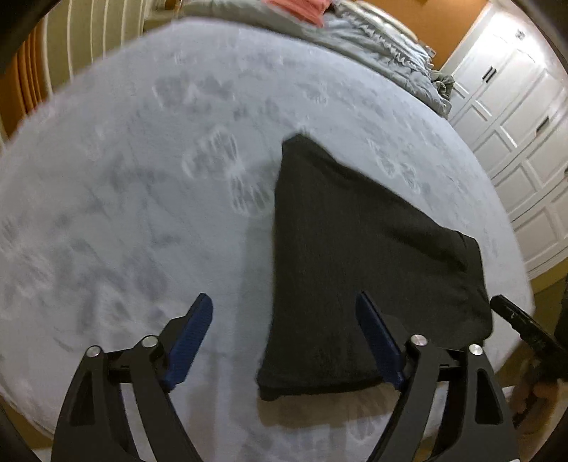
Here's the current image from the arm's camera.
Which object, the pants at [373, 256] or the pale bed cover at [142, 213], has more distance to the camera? The pants.
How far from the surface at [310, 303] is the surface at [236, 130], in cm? Around 20.2 centimeters.
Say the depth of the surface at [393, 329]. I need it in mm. Around 81 millimeters.
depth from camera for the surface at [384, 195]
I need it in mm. Around 240 millimeters.
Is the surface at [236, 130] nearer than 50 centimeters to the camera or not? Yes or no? Yes.
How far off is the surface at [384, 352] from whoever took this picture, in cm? Around 7.6 centimeters.
